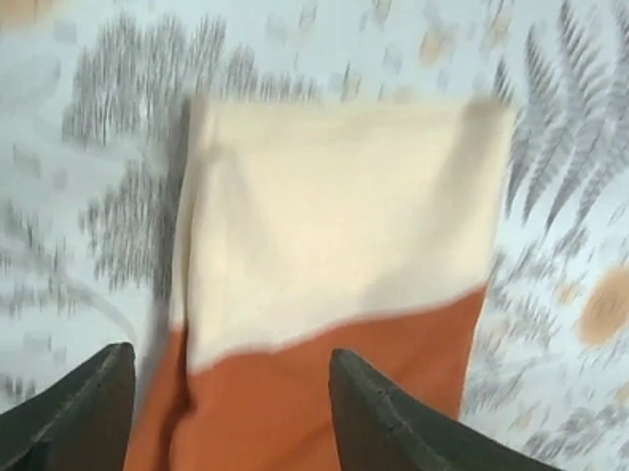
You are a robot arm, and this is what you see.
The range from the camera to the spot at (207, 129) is 7.9 in.
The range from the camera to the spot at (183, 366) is 8.5 in.
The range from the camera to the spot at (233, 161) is 8.1 in.
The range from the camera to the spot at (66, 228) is 7.3 in.
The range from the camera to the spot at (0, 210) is 6.9 in.
